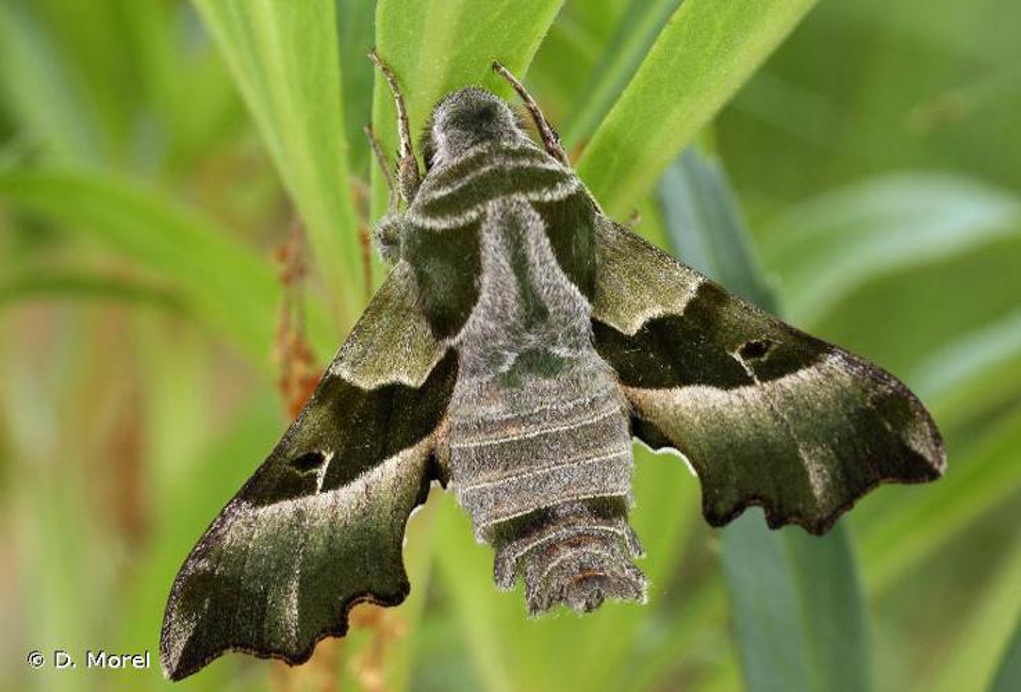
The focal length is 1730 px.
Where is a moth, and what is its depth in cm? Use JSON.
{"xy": [526, 403], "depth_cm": 8.8}
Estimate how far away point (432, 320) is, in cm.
9.0
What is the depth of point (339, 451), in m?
0.089
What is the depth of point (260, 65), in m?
0.091
